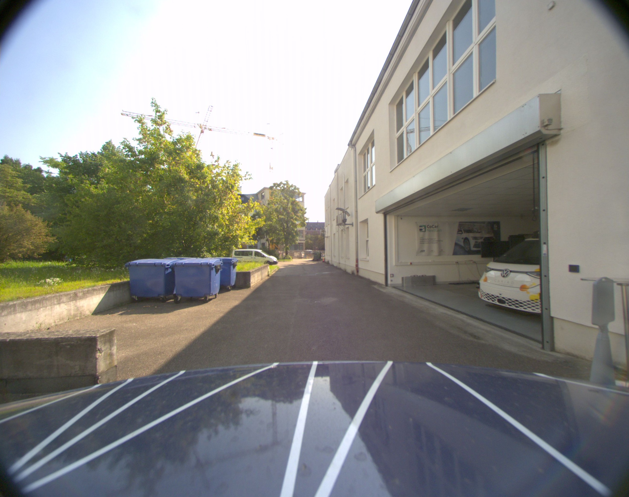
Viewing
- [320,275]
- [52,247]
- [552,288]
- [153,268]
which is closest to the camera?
[552,288]

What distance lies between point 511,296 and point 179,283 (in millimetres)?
8759

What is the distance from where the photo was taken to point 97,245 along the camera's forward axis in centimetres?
981

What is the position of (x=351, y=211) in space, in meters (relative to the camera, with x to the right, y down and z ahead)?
(2.41, -2.66, 14.86)

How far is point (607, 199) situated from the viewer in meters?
2.62

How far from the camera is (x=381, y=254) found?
9.93 metres

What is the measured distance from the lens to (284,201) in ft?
136

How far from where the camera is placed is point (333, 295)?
28.5 feet

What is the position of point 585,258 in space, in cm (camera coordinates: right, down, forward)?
(349, 9, 286)

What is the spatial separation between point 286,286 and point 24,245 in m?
12.5

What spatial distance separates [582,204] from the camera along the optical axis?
286 centimetres

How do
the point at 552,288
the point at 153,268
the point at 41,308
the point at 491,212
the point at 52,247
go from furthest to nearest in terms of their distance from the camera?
the point at 52,247 > the point at 491,212 > the point at 153,268 > the point at 41,308 > the point at 552,288

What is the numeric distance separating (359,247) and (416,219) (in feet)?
14.9

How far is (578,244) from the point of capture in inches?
115

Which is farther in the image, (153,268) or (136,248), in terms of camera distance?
(136,248)

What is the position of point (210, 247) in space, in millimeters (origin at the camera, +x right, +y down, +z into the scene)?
(-6198, -196, 12950)

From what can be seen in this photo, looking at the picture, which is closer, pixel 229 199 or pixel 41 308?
pixel 41 308

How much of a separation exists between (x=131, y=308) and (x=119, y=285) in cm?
115

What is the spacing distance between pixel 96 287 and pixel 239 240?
8.79 metres

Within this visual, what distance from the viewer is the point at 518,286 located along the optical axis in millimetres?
4822

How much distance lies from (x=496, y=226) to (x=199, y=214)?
1437 cm

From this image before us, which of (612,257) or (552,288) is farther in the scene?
(552,288)

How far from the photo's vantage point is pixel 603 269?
8.79ft
